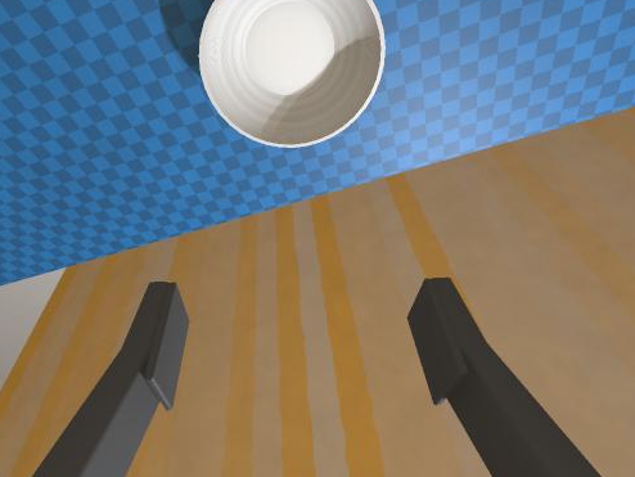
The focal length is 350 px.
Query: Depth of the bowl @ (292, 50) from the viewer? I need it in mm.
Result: 262 millimeters from the camera.
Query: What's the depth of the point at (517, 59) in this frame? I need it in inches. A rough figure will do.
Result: Looks like 12 inches.
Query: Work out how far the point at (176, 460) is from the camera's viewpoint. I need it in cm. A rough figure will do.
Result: Maybe 59 centimeters.
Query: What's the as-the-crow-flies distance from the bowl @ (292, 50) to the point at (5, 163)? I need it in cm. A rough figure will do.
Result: Straight line: 30 centimeters.
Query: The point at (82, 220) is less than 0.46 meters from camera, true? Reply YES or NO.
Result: YES
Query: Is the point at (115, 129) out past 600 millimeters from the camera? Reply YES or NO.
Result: NO
